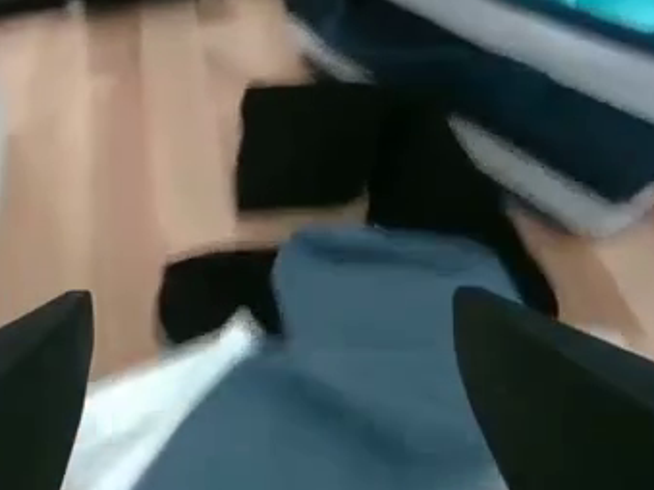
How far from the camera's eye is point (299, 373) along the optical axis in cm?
22.8

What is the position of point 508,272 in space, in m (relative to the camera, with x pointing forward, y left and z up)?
(0.291, -0.078, -0.012)

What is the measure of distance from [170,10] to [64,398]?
0.46m

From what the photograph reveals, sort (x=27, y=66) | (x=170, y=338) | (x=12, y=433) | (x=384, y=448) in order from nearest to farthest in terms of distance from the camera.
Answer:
(x=12, y=433) → (x=384, y=448) → (x=170, y=338) → (x=27, y=66)

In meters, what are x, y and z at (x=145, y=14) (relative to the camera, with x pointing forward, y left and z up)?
(0.484, 0.148, 0.188)

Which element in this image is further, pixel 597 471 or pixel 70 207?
pixel 70 207

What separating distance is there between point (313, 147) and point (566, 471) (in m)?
0.26

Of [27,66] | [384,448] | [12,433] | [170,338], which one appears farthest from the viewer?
[27,66]

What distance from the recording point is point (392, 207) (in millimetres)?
337

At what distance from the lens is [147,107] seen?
0.41 meters

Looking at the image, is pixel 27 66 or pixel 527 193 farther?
pixel 27 66

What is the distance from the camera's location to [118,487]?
21.8 centimetres

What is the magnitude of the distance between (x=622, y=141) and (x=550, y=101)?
0.106 ft

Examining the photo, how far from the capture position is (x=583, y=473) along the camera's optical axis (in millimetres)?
83

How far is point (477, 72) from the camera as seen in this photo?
0.30 m

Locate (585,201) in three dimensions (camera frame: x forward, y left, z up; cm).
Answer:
(31.8, -12.0, 2.1)

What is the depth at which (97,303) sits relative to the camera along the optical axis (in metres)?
0.32

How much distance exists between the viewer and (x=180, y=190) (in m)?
0.37

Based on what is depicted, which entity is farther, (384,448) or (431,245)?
(431,245)

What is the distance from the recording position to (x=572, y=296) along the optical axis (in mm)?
327

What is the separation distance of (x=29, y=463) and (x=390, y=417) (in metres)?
0.16

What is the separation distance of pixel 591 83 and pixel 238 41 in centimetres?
27.5

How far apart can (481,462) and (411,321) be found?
0.07 metres
